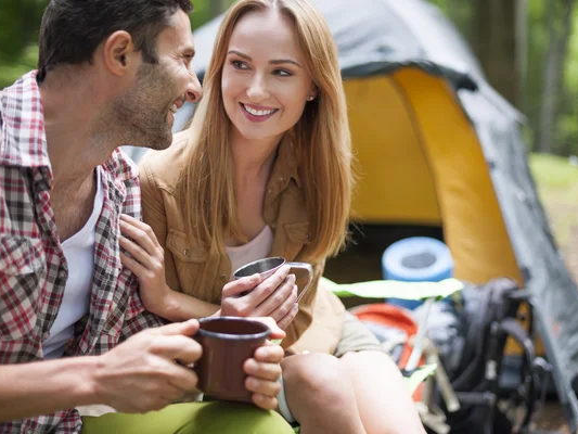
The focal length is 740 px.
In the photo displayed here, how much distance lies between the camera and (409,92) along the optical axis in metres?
4.43

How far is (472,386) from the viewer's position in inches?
127

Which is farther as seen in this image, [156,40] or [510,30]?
[510,30]

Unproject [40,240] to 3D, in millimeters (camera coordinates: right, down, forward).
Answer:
(-477, 45, 1439)

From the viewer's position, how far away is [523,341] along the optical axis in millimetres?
3047

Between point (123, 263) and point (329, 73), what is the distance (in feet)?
2.64

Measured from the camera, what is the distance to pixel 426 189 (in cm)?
585

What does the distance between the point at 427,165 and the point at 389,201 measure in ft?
1.40

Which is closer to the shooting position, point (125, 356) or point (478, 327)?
point (125, 356)

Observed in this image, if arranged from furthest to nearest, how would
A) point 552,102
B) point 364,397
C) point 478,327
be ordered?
point 552,102, point 478,327, point 364,397

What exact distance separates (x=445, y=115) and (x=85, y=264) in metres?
2.97

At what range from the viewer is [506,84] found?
752 cm

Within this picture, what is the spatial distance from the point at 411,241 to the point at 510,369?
85 centimetres

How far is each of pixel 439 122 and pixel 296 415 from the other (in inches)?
111

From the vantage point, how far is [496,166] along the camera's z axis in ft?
12.5

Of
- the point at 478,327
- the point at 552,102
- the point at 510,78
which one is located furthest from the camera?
the point at 552,102

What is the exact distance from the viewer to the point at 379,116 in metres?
5.64

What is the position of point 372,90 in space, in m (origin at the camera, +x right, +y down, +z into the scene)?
(0.62, -0.94, 5.53)

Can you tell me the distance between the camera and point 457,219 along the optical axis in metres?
4.12

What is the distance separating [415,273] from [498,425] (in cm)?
86

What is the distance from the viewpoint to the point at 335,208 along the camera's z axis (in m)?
2.16

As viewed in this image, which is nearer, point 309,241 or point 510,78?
point 309,241

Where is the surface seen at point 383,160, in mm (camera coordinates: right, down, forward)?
(739, -446, 5812)
